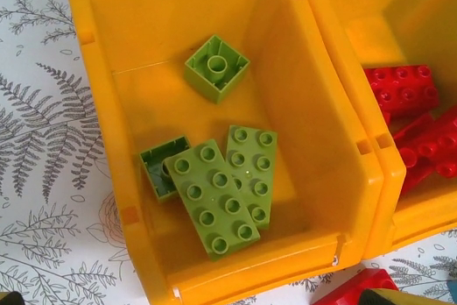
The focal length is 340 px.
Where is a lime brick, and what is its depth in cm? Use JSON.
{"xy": [200, 173], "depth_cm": 19.3}
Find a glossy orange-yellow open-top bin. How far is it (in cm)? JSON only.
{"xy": [142, 21], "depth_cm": 19.9}
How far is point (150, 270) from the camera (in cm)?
15.1
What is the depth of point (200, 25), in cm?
21.8
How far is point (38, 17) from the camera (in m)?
0.254
